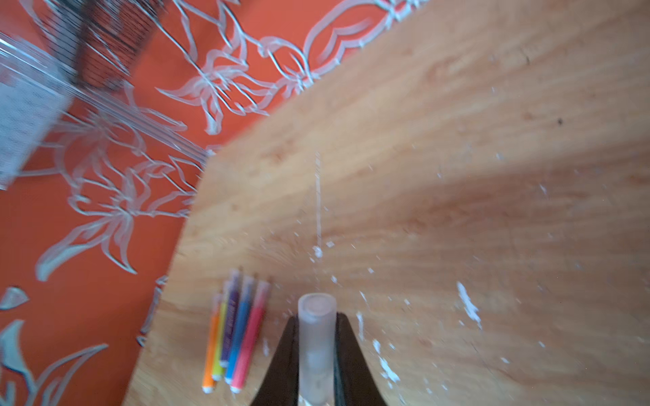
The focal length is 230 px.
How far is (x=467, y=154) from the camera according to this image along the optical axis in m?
0.231

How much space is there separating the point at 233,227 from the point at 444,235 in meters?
0.415

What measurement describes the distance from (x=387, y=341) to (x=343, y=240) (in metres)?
0.113

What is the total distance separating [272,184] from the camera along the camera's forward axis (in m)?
0.459

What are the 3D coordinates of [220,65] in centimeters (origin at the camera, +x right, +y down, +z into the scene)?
(-22.9, -28.9, 53.8)

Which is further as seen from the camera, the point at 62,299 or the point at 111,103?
the point at 111,103

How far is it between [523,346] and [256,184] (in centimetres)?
46.1

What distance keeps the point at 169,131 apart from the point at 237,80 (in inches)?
14.01

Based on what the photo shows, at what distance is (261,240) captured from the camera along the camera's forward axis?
41.0 centimetres

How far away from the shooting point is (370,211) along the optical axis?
282 mm

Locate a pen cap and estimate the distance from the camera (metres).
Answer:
(317, 344), 0.076 metres

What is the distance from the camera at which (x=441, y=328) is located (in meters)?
0.191

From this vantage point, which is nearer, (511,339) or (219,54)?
(511,339)

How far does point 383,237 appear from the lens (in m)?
0.258

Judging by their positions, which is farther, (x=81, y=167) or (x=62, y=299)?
(x=81, y=167)

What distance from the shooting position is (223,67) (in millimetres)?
543

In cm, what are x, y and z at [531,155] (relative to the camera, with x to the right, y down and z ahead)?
(18.4, -3.3, 19.6)

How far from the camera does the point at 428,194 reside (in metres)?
0.242
